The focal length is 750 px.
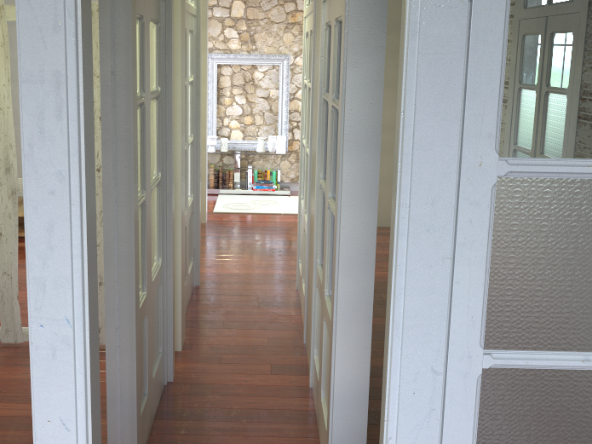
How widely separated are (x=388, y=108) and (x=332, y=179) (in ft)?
15.6

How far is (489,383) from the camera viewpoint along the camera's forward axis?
1.73 m

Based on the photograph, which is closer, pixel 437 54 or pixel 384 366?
pixel 437 54

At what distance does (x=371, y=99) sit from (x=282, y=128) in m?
7.21

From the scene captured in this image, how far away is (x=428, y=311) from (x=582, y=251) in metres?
0.36

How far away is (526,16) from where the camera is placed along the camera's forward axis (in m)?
1.56

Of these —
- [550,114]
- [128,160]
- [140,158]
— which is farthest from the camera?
[140,158]

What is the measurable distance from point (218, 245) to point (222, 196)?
2.43m

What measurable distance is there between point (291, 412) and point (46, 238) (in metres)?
2.59

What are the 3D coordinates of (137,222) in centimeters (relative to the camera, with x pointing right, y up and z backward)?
(-61, 0, -289)

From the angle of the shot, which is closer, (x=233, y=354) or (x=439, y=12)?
(x=439, y=12)

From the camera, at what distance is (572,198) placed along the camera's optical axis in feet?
5.41

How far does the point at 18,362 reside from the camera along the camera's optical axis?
4.41 meters

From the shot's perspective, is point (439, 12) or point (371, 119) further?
point (371, 119)

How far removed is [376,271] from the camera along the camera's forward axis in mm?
6533

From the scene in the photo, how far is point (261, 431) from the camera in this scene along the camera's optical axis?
3.74 m

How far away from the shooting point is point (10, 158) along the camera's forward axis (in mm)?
4397

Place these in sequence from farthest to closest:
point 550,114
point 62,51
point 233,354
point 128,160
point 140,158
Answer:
point 233,354, point 140,158, point 128,160, point 550,114, point 62,51

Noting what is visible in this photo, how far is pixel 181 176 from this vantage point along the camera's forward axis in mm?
4432

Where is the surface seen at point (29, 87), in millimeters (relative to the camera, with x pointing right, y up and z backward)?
(-551, 278, -1521)

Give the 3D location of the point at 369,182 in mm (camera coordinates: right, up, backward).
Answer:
(271, 146, -2817)

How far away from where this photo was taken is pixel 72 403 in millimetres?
1678

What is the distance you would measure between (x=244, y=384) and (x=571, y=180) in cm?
293
